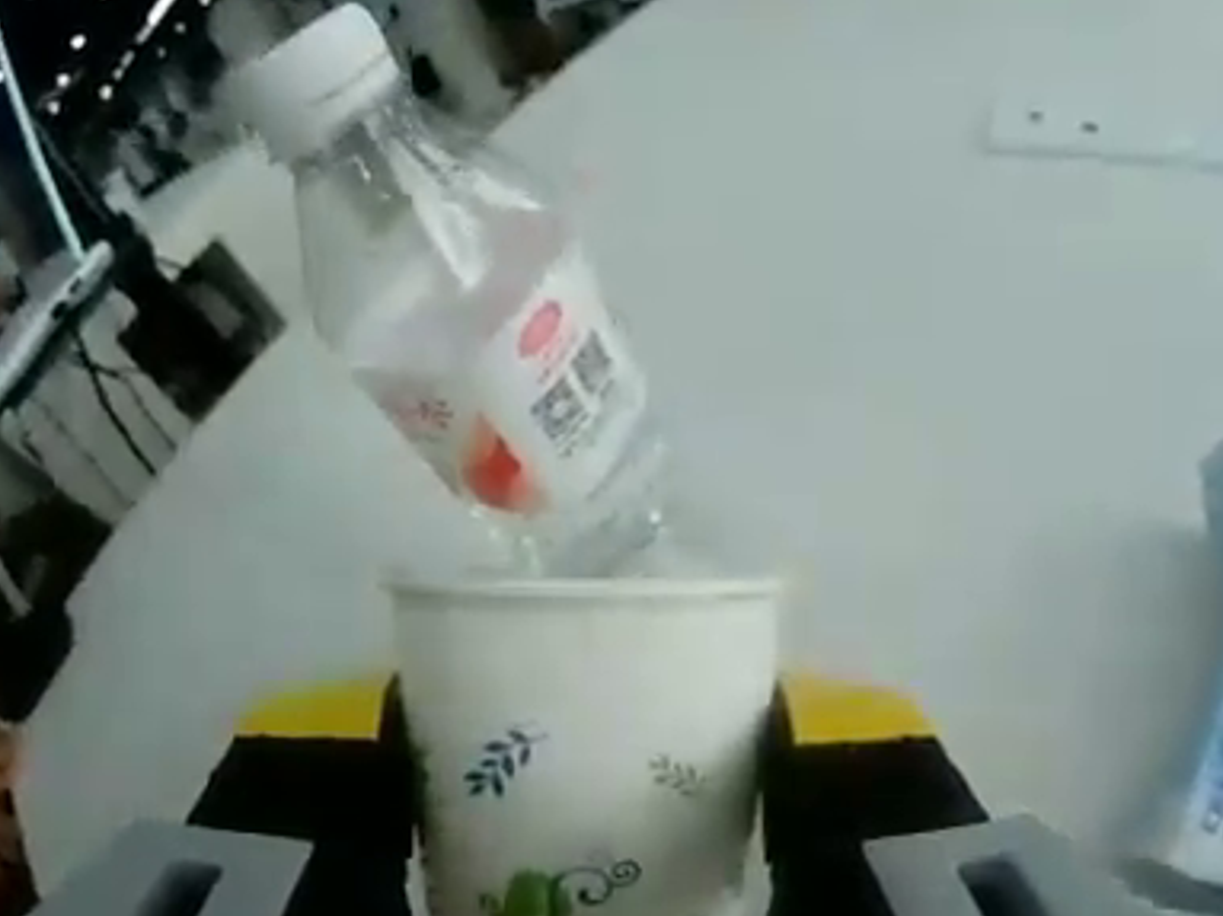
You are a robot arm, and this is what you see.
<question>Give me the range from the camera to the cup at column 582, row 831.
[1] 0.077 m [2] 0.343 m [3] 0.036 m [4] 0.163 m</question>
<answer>[1] 0.077 m</answer>
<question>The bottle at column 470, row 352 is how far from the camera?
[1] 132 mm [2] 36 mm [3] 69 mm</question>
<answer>[1] 132 mm</answer>
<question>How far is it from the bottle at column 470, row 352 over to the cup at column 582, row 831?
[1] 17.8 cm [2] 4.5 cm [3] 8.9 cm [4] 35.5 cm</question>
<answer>[3] 8.9 cm</answer>
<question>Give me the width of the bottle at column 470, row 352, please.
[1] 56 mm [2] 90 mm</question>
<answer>[1] 56 mm</answer>
